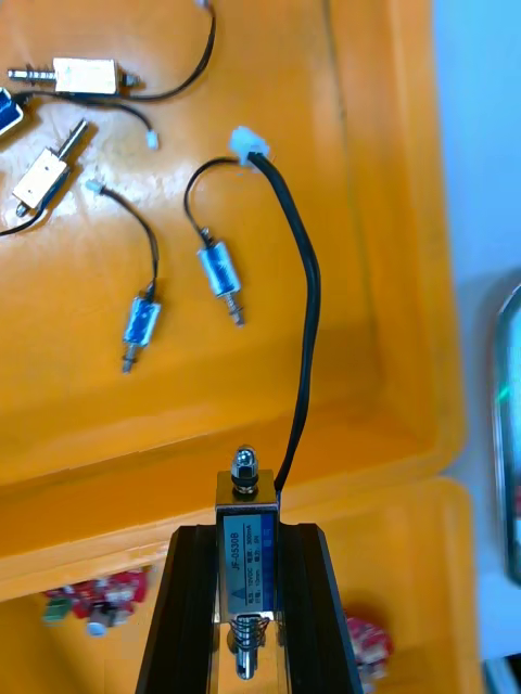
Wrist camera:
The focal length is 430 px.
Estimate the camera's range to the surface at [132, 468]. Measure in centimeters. Estimated at 27.9 centimeters.
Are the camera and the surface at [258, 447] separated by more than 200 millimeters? yes
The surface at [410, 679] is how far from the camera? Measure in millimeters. That's 390 millimeters.
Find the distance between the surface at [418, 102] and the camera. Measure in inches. Roughly 6.8 inches from the viewpoint.
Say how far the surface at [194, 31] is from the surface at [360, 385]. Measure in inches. I'd say 8.8 inches.
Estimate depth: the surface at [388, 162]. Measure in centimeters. 19.7 centimeters, roughly.
